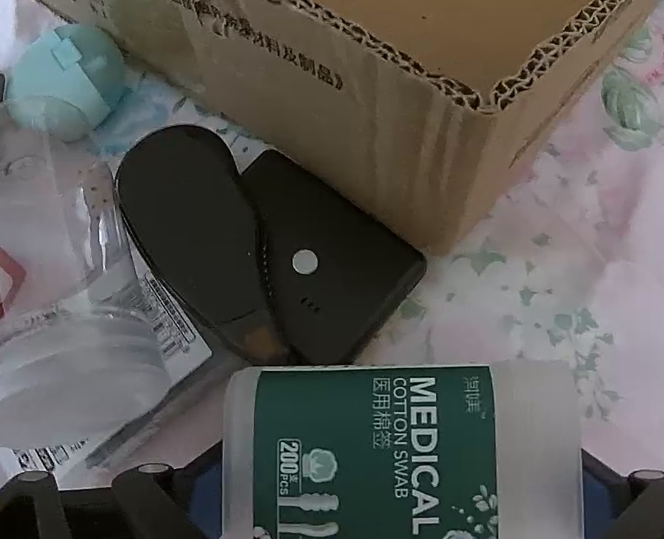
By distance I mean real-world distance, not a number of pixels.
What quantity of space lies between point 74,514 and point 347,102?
0.340 ft

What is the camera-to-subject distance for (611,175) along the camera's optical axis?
0.598ft

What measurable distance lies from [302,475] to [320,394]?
17mm

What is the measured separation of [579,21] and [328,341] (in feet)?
0.36

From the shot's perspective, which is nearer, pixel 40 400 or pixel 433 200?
pixel 40 400

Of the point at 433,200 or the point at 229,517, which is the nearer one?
the point at 229,517

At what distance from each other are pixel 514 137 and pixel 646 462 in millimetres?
109

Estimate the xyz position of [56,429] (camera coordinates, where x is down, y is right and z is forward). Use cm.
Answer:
(4.0, -7.3, 12.8)

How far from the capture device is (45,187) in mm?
130

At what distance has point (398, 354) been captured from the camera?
0.16 metres

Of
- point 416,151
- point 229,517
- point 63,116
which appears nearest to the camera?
point 229,517

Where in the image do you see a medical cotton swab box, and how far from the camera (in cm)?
[386,475], 10.5 cm

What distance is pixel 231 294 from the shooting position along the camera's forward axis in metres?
0.15

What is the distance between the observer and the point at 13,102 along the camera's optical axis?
5.44 inches

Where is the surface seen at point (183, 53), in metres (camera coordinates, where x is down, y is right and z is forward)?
(-0.070, -0.049, 0.167)

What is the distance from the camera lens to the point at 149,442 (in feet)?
0.52

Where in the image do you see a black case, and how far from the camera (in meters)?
(326, 266), 0.166 meters

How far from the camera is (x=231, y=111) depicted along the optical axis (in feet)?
0.59

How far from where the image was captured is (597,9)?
0.373 feet
